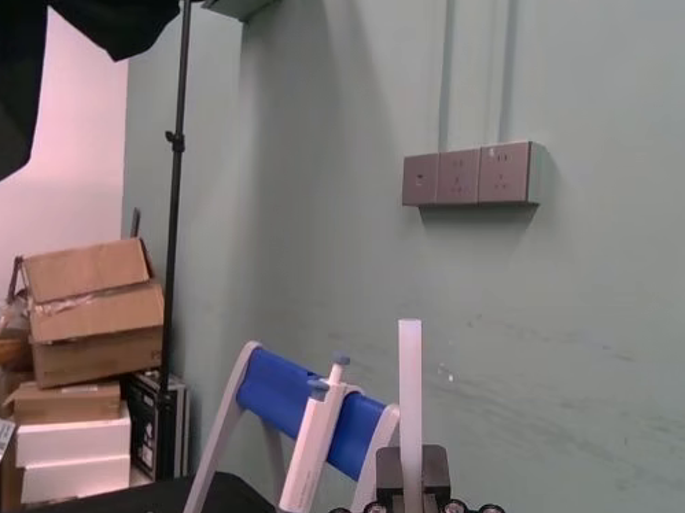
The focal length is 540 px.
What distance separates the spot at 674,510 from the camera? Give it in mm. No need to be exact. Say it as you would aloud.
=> Five hundred ninety-four millimetres.
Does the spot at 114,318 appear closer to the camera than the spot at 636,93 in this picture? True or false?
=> False.
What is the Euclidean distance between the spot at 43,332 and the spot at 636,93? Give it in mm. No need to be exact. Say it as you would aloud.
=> One thousand six hundred sixty-eight millimetres.
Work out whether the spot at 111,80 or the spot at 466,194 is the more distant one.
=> The spot at 111,80.
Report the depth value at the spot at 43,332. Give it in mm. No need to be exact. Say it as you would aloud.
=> One thousand six hundred sixty millimetres.
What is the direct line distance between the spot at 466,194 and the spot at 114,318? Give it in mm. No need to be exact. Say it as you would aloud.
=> One thousand three hundred thirty millimetres.
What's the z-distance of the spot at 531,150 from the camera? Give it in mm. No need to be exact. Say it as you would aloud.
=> Seven hundred forty-four millimetres.
